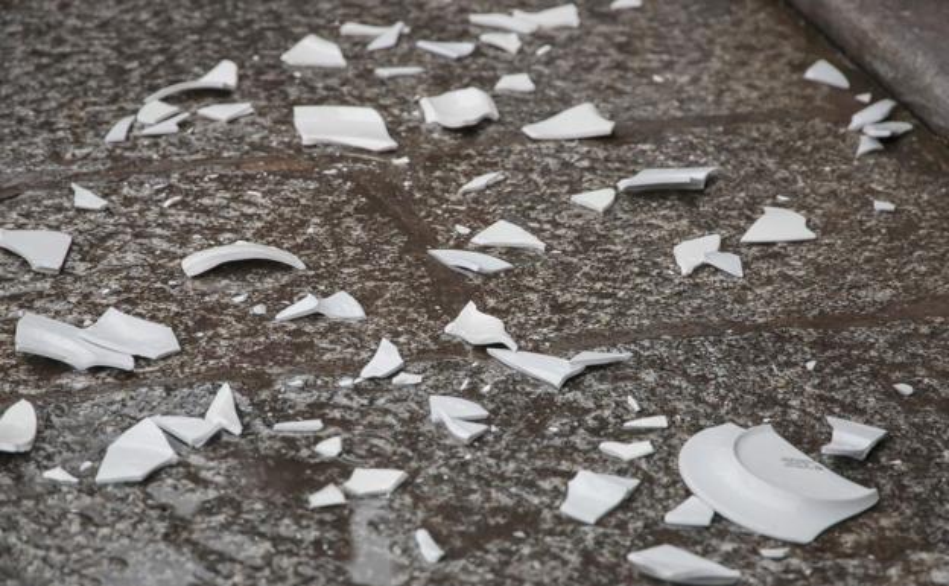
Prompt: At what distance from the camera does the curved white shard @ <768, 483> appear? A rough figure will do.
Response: Around 67 in.

